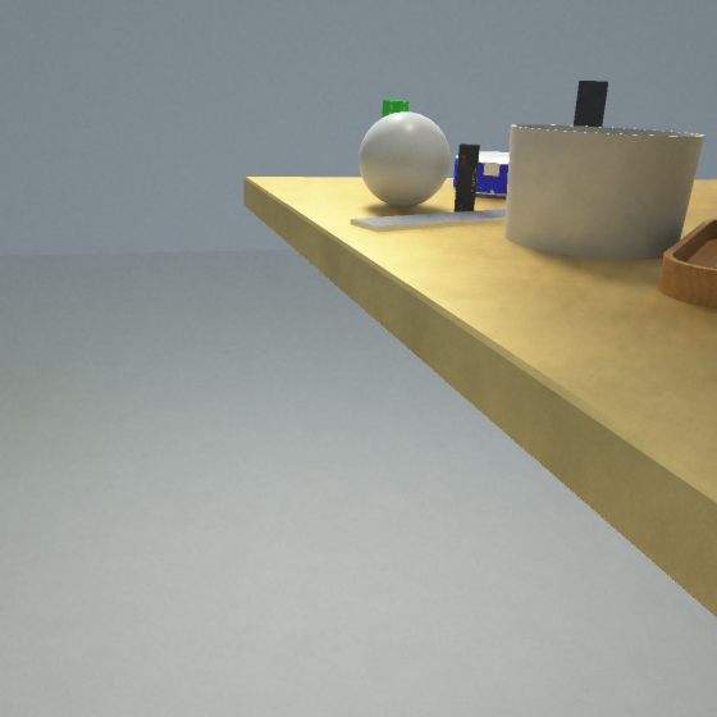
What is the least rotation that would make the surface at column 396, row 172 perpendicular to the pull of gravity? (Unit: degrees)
80°.

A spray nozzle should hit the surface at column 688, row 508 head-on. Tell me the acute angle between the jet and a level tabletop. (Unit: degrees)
0°.

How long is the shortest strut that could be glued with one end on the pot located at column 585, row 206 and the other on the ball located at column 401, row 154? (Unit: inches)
3.1 in.

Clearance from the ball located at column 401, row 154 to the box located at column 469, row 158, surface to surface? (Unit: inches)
0.3 in.

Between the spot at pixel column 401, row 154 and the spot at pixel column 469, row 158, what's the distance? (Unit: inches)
2.0 in.

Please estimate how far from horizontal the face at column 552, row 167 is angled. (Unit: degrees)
87°.

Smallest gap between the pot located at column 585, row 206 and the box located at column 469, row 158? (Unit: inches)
2.3 in.

